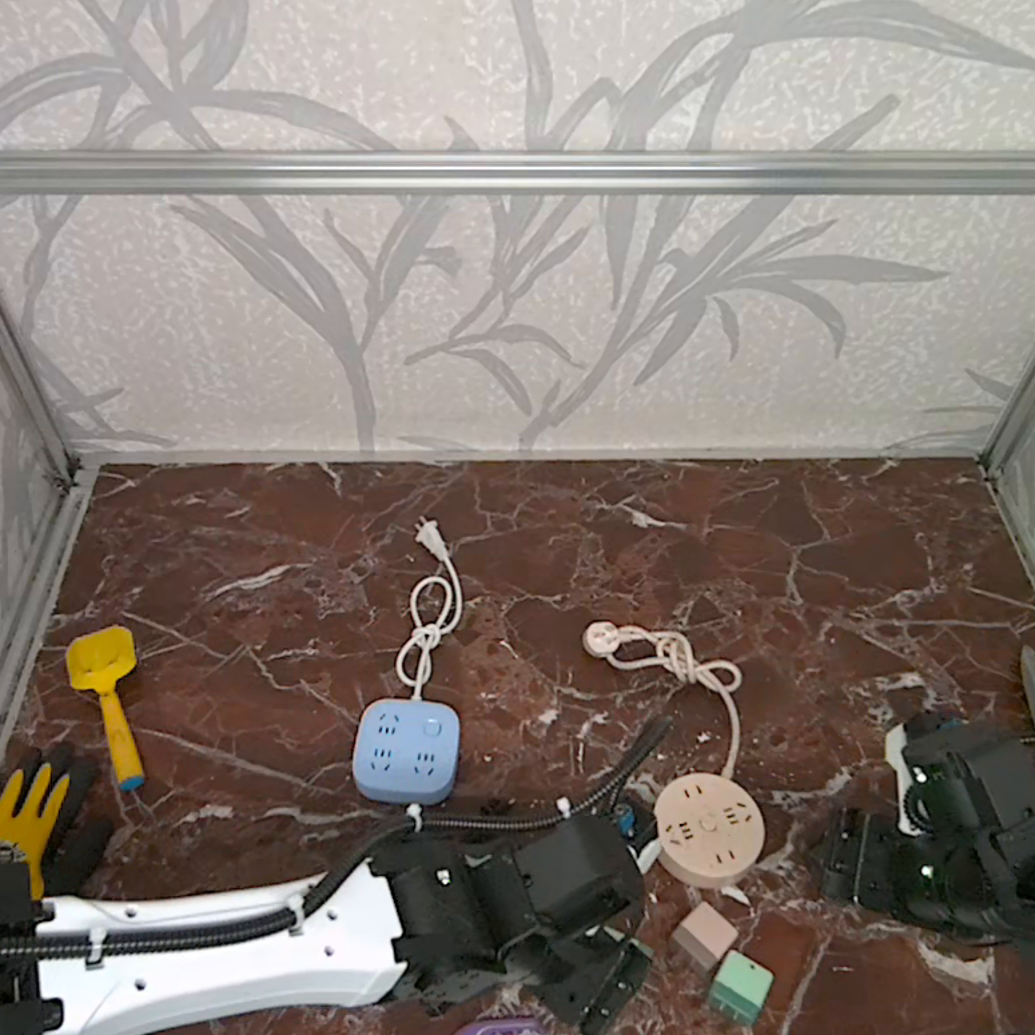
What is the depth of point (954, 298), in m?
1.115
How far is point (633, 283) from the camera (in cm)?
110.0
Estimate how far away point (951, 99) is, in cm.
94.0
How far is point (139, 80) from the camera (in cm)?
91.6
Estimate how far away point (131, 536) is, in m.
1.167
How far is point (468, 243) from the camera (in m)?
1.055
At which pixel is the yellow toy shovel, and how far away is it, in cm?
(98, 660), 102.8 cm
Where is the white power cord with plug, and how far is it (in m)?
(436, 601), 1.096 m
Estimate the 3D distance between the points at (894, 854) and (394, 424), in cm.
78.8
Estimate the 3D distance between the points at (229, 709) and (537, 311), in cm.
55.5
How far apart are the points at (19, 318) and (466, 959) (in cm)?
91.2
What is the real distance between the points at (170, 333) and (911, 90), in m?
0.819
